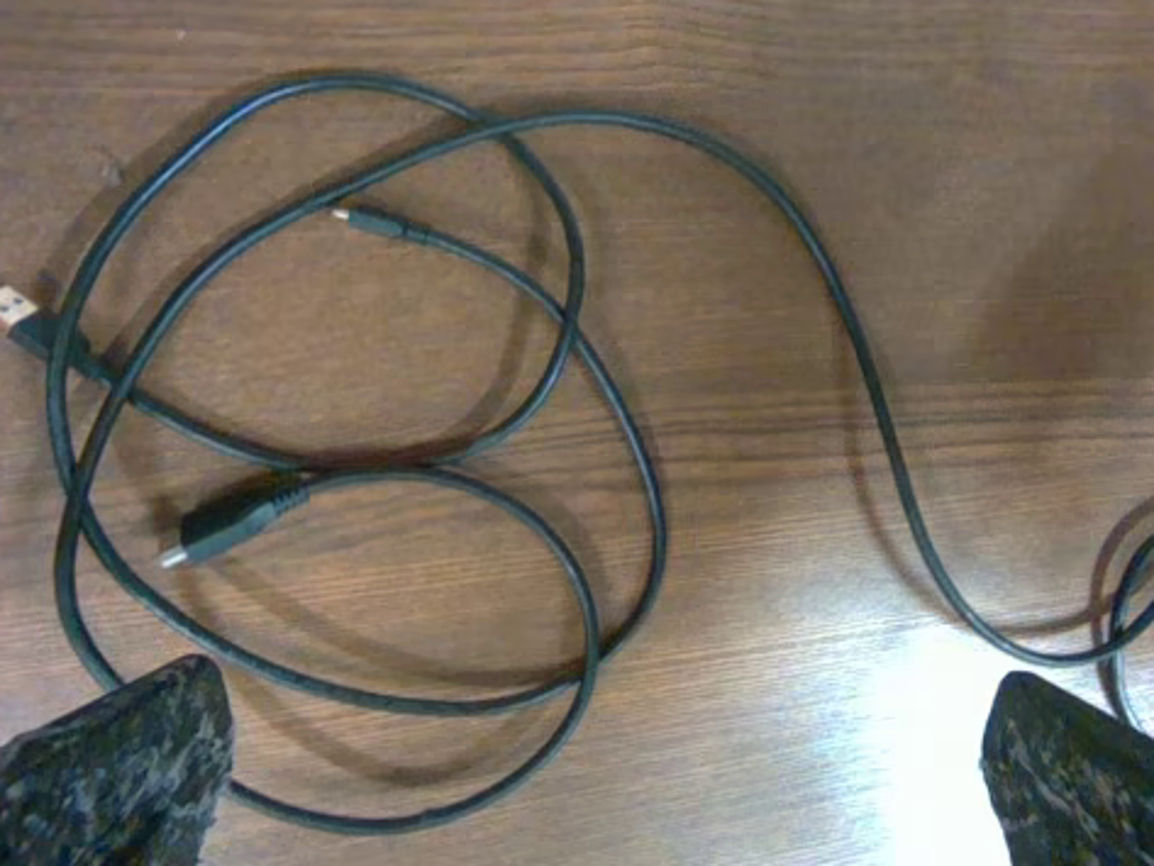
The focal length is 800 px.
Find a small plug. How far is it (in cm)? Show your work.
Position in the image: (235, 515)
Edges: (162, 554), (297, 486)
Span in the image = √((297 − 162)² + (554 − 486)²) = 151 px
True span ≈ 5.2 cm
Distance = focal length × true span / span in the image = 800 × 5.2 / 151 = 27.5 cm
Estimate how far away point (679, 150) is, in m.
0.323
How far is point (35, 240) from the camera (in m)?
0.273
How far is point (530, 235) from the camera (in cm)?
31.0
